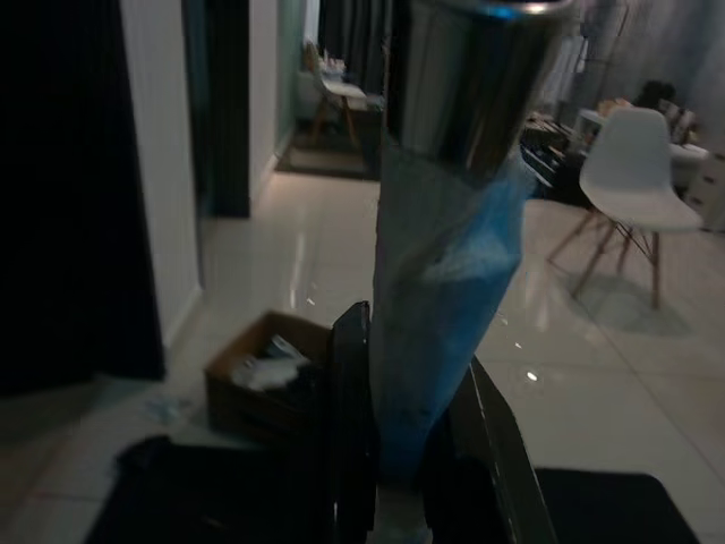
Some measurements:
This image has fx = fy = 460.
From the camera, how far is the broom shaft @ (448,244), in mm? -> 145 mm.
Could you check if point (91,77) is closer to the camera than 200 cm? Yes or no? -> yes
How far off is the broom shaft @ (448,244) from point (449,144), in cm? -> Roughly 3.1 cm in a straight line.
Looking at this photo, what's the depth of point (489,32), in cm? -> The depth is 11.0 cm.
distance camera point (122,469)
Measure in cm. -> It's 92.9 cm away.
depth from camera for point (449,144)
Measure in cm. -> That's 13.0 cm.
